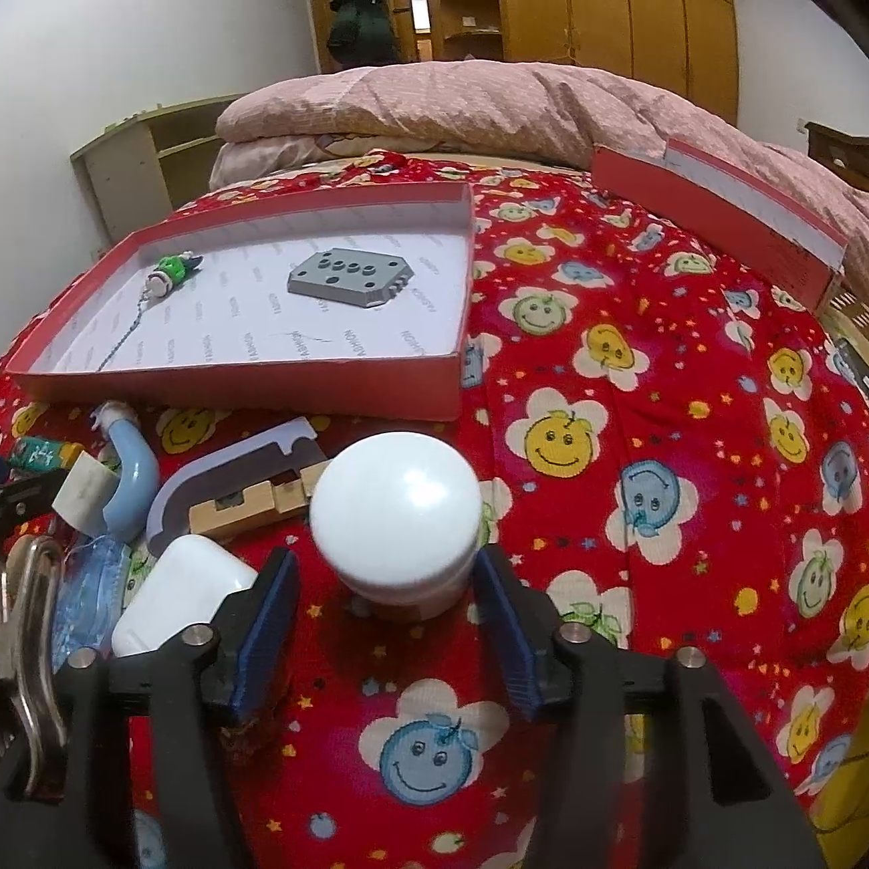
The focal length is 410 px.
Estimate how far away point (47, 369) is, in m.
0.21
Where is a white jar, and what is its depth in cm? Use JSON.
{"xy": [397, 505], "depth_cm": 9.0}
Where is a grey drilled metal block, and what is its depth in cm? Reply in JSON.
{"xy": [363, 279], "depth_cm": 19.8}
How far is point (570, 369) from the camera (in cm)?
15.9
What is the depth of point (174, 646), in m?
0.07
